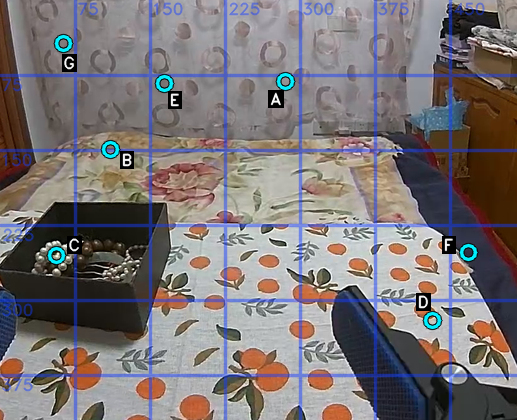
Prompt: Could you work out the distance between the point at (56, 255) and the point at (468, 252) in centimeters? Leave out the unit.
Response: 88.8

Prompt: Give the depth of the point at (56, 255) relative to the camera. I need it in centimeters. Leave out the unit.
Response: 32.4

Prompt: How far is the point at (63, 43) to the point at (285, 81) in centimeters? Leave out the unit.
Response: 132.4

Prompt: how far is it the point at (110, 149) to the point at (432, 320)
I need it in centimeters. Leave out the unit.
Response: 132.5

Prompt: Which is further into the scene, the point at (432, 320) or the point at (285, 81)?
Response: point at (285, 81)

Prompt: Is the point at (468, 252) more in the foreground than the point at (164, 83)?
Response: yes

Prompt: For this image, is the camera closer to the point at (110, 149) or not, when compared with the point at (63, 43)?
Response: yes

